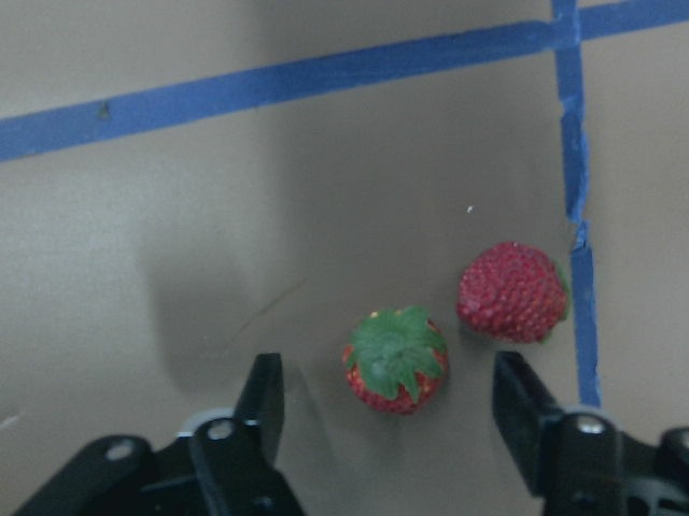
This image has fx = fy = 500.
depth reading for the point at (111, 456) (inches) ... 4
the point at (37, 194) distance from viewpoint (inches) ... 5
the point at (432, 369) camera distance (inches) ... 5
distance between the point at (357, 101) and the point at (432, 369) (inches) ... 3
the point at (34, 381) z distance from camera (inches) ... 5
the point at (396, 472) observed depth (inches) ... 7
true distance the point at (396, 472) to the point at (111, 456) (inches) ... 4
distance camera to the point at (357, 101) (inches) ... 6
